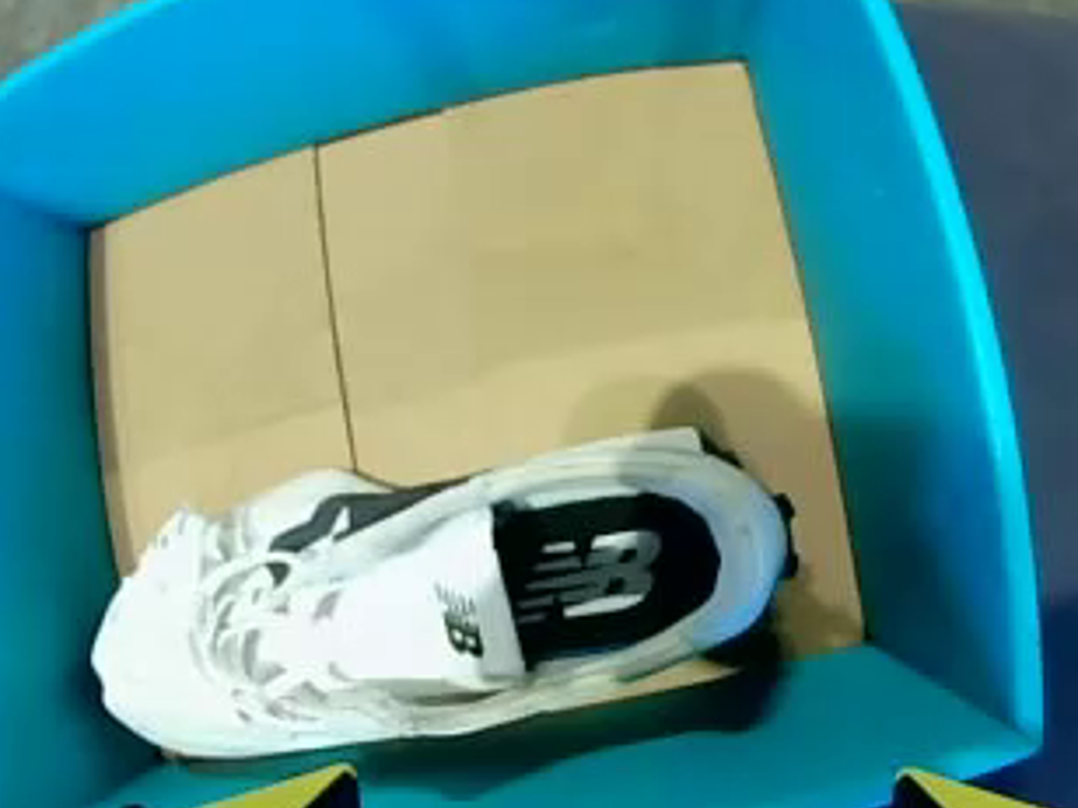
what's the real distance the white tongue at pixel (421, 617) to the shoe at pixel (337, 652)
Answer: Estimated: 3.6 cm.
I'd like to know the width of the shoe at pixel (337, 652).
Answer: I'd put it at 8.0 cm.
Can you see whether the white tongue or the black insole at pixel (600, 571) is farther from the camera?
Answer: The black insole, it's more distant.
